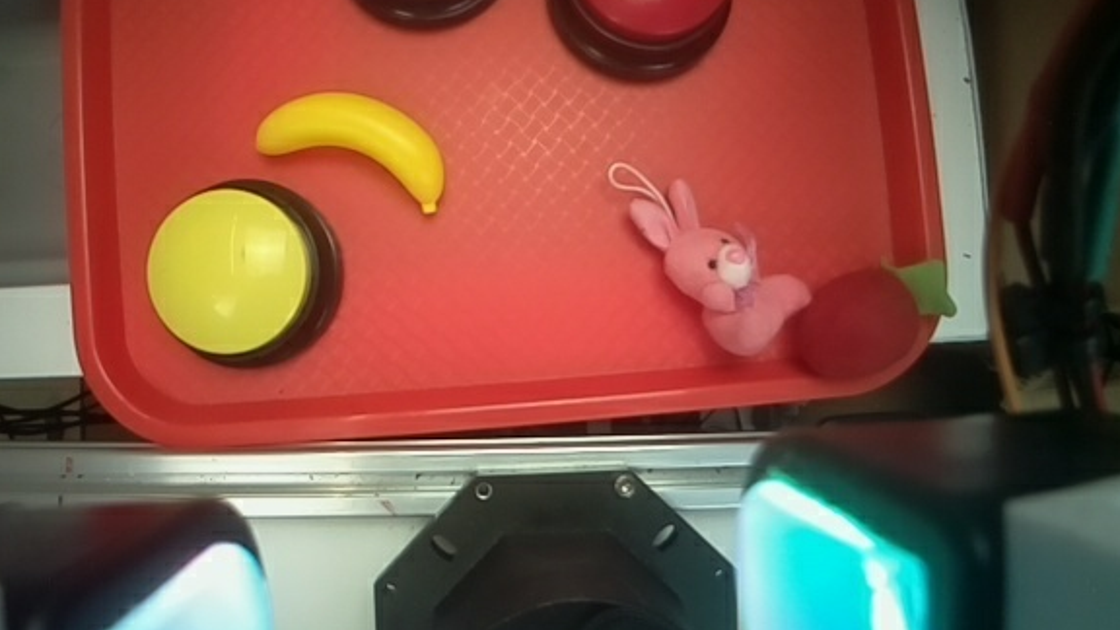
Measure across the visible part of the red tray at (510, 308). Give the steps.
True size ~ 40.2 cm
Endpoints: (66, 144), (926, 107)
Size in the image = sqrt((926 - 66)**2 + (144 - 107)**2) = 861 px
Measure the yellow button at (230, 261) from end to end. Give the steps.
True size ~ 6.9 cm
Endpoints: (230, 189), (230, 354)
Size in the image = 354 - 189 = 165 px
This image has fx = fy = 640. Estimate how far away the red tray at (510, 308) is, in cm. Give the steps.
Depth = focal length * true size / size in the image = 640 * 40.2 / 861 = 29.9 cm
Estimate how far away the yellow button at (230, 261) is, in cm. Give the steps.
Depth = focal length * true size / size in the image = 640 * 6.9 / 165 = 26.8 cm
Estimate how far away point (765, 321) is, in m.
0.27
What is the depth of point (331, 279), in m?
0.28
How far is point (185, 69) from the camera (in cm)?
29.6
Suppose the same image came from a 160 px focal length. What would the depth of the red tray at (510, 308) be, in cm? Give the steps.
Depth = focal length * true size / size in the image = 160 * 40.2 / 861 = 7.5 cm
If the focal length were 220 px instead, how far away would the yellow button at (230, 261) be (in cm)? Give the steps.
Depth = focal length * true size / size in the image = 220 * 6.9 / 165 = 9.2 cm
